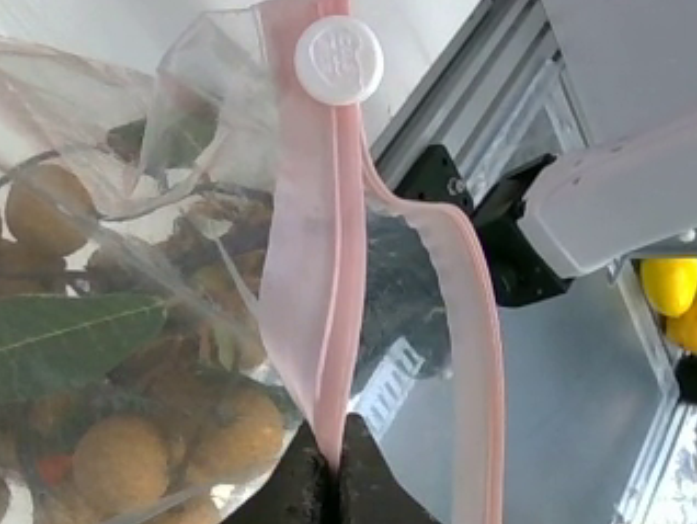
the surface at (x=542, y=360) z-depth (cm) = 79
the surface at (x=632, y=9) range from camera (cm) = 75
the surface at (x=505, y=272) distance to camera (cm) = 53
the surface at (x=544, y=5) camera distance (cm) = 79
camera depth of the surface at (x=487, y=139) (cm) = 72
estimated depth of the surface at (x=77, y=7) (cm) = 45
the surface at (x=691, y=88) depth (from camera) (cm) = 78
